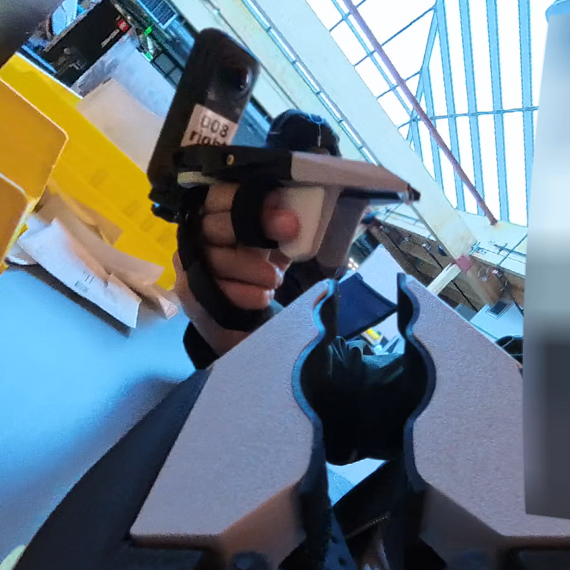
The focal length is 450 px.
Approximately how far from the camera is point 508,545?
54mm

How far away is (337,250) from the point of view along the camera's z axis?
29.2cm

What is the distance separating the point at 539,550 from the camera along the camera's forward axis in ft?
0.17

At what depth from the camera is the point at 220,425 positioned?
8.4 centimetres

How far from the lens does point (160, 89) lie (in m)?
1.64

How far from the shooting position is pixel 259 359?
0.10 meters

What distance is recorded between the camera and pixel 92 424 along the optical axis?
0.28 m

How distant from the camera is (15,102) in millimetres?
364

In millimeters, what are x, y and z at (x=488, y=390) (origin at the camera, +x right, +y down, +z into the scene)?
(41, 22, 80)

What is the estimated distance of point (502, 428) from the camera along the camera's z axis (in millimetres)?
72
